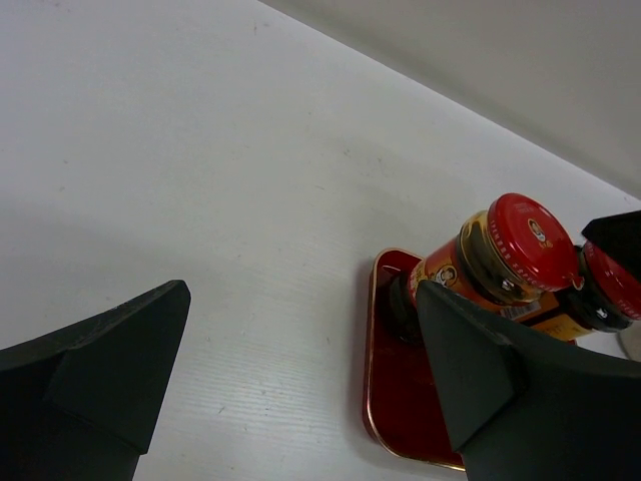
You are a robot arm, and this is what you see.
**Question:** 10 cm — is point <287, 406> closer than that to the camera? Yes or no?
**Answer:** No

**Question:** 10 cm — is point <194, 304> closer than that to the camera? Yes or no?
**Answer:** No

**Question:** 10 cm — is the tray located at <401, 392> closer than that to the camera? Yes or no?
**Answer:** No

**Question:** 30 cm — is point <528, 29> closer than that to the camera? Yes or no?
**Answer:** No

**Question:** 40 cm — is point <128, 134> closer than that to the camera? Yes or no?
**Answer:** Yes

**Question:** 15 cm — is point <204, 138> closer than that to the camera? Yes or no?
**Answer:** No

